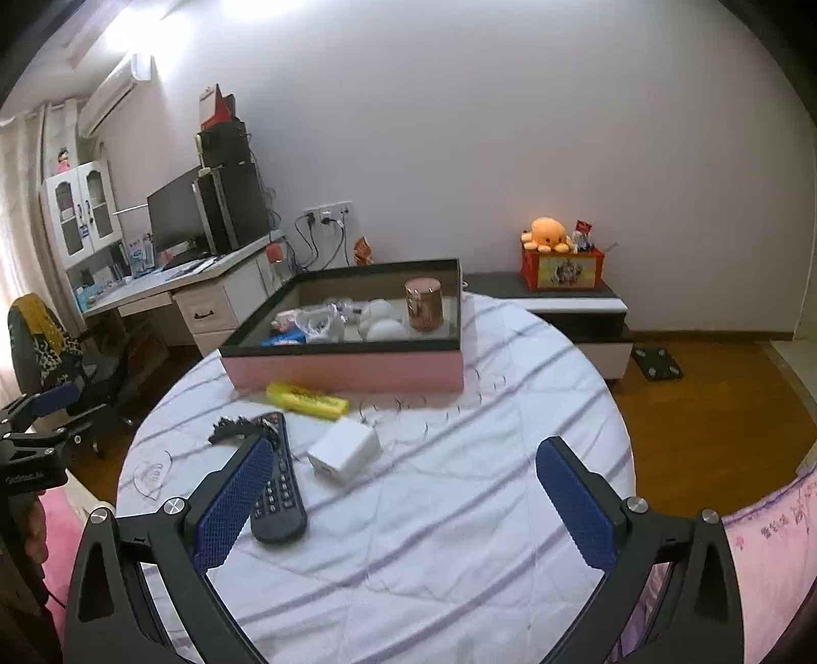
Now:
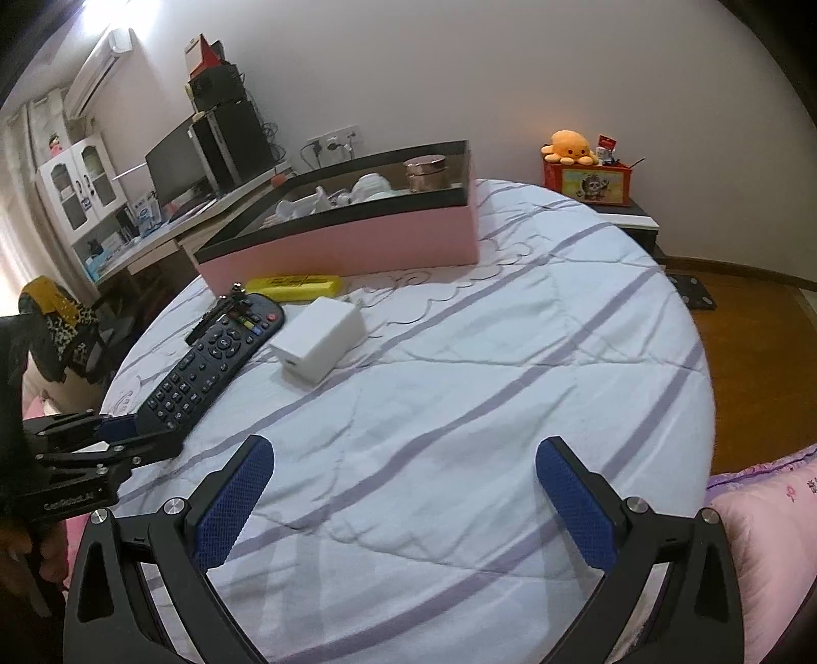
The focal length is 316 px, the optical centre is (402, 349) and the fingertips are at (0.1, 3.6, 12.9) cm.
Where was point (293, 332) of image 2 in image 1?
[325, 446]
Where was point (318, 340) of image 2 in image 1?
[348, 456]
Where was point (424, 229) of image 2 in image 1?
[423, 366]
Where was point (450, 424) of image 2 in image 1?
[444, 519]
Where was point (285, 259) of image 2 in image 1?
[301, 373]
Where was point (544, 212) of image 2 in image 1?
[518, 339]
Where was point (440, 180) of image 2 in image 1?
[434, 302]
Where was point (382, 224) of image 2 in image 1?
[388, 358]
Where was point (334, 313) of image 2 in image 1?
[357, 434]
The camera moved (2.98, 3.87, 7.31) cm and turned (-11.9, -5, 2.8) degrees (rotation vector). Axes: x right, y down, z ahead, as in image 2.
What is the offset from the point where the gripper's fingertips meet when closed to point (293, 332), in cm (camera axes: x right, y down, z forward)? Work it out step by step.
In image 1: (325, 446)
Lens distortion: small
With the camera's turn undone = (325, 446) rotated by (11.9, 5, -2.8) degrees = (359, 379)
Parallax in x = 359 − 293 = 66 px
Pixels from centre = 359 − 402 = -43 px
Depth = (focal length × move right − pixels from centre × move ahead) / parallax = (316 × 2.98 − (-43) × 7.31) / 66 = (941.68 − (-314.33)) / 66 = 1256.01 / 66 = 19.0 cm
Right of the camera ≈ -6.9 cm
Down from the camera ≈ -1.1 cm
Offset = (right, down, depth) − fingertips = (-6.9, -1.1, 19.0) − (0.1, 3.6, 12.9) = (-7.0, -4.7, 6.1) cm
Between the fingers? no
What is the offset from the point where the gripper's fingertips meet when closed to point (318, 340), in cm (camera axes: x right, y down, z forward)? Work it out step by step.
In image 1: (348, 456)
Lens distortion: small
With the camera's turn undone = (348, 456) rotated by (11.9, 5, -2.8) degrees = (381, 388)
Parallax in x = 381 − 318 = 63 px
Pixels from centre = 381 − 402 = -21 px
Depth = (focal length × move right − pixels from centre × move ahead) / parallax = (316 × 2.98 − (-21) × 7.31) / 63 = (941.68 − (-153.51)) / 63 = 1095.19 / 63 = 17.4 cm
Right of the camera = (x − centre x) × depth / focal length = (318 − 402) × 17.4 / 316 = -4.6 cm
Down from the camera = (y − centre y) × depth / focal length = (340 − 349) × 17.4 / 316 = -0.5 cm
Offset = (right, down, depth) − fingertips = (-4.6, -0.5, 17.4) − (0.1, 3.6, 12.9) = (-4.7, -4.1, 4.5) cm
Between the fingers? no
